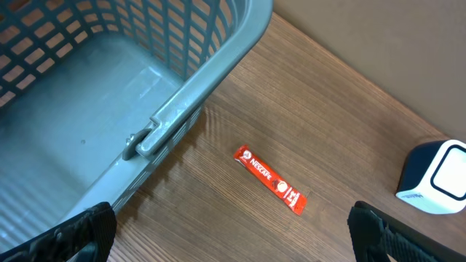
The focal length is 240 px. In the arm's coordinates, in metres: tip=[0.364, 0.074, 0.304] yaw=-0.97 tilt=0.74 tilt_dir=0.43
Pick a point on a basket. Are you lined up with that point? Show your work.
Basket: pixel (115, 65)
Spot straight below the gripper: (203, 201)
Gap right in the image ≈ -0.164 m
Gap up in the image ≈ 0.229 m
Image right, in the arm's axes = (cos(yaw), sin(yaw)) = (cos(-0.97), sin(-0.97)) = (0.565, -0.825)
Image up, in the arm's axes = (-sin(yaw), cos(yaw)) = (0.825, 0.565)
Move = gap right · image right + gap up · image up = -0.164 · (0.565, -0.825) + 0.229 · (0.825, 0.565) = (0.096, 0.265) m
Target = tip + move = (0.364, 0.074) + (0.096, 0.265) = (0.460, 0.339) m
Length of the move = √(0.096² + 0.265²) = 0.282 m
Lined up (within 0.02 m)? 0.282 ≥ 0.02, so no
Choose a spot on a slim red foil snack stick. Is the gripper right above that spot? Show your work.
Slim red foil snack stick: pixel (295, 200)
Spot straight below the gripper: (203, 201)
Gap right in the image ≈ 0.163 m
Gap up in the image ≈ 0.002 m
Image right, in the arm's axes = (cos(yaw), sin(yaw)) = (cos(-0.97), sin(-0.97)) = (0.565, -0.825)
Image up, in the arm's axes = (-sin(yaw), cos(yaw)) = (0.825, 0.565)
Move = gap right · image right + gap up · image up = 0.163 · (0.565, -0.825) + 0.002 · (0.825, 0.565) = (0.094, -0.133) m
Target = tip + move = (0.364, 0.074) + (0.094, -0.133) = (0.458, -0.059) m
Length of the move = √(0.094² + (-0.133)²) = 0.163 m
Lined up (within 0.02 m)? 0.163 ≥ 0.02, so no
